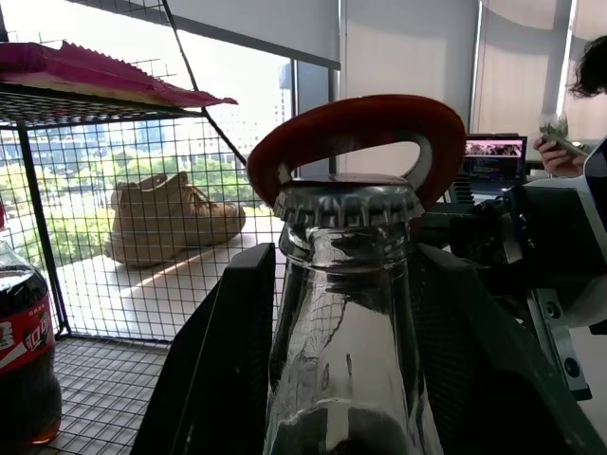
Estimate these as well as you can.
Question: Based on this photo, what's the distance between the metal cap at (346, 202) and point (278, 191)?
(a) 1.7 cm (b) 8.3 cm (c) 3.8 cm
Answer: a

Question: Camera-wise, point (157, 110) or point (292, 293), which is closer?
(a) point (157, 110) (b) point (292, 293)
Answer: b

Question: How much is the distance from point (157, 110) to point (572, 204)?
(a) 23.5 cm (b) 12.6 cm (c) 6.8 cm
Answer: a

